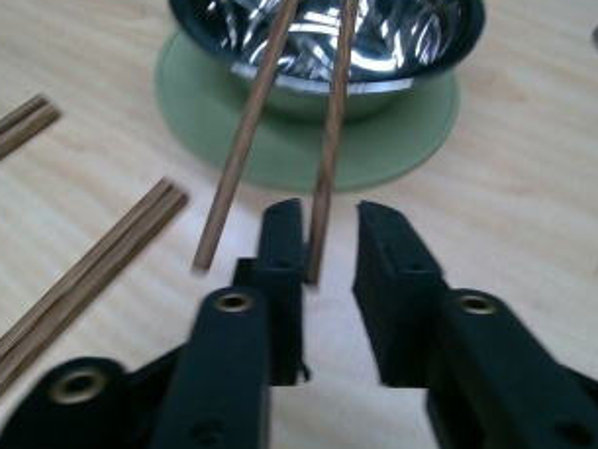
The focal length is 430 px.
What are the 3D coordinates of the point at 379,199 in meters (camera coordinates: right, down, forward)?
(0.036, -0.011, 0.190)

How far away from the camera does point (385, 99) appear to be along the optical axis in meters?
0.189

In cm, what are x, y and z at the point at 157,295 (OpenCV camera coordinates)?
(-5.3, 2.7, 16.0)

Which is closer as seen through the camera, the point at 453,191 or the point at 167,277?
the point at 167,277

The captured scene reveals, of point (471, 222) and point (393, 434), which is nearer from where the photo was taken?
point (393, 434)

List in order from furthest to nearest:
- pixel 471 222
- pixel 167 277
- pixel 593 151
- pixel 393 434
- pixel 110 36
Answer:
pixel 110 36, pixel 593 151, pixel 471 222, pixel 167 277, pixel 393 434

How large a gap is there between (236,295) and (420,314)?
30 millimetres

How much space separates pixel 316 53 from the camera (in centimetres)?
22.1

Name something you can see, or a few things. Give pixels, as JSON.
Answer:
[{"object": "leaning chopstick", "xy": [332, 114]}]

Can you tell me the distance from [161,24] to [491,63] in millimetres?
193

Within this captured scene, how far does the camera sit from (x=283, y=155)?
0.636ft

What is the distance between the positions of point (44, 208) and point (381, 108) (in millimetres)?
155

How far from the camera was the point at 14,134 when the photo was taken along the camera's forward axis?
0.627 feet

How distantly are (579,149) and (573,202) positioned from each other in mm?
36

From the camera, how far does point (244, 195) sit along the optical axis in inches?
7.36

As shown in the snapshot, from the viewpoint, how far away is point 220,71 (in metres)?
0.221

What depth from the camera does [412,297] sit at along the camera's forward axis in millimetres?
69

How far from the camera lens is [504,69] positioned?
9.57 inches
